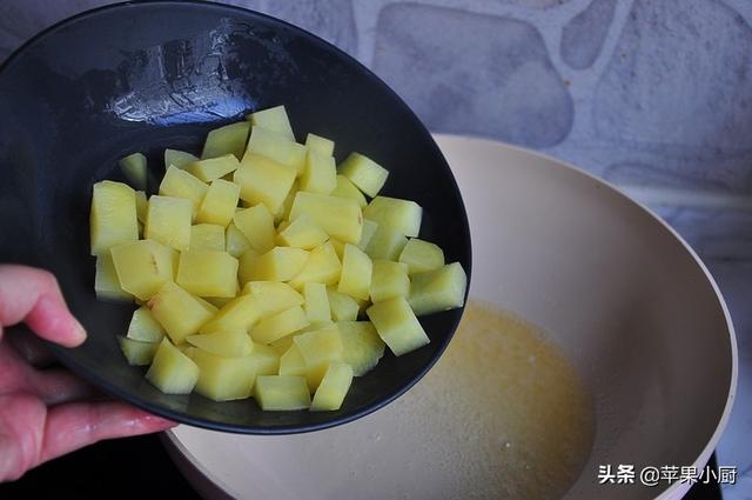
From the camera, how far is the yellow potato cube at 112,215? 47.5 cm
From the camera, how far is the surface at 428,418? 55.0 cm
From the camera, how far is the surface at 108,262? 47.3 cm
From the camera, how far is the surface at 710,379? 52.6 cm
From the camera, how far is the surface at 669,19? 60.0 cm
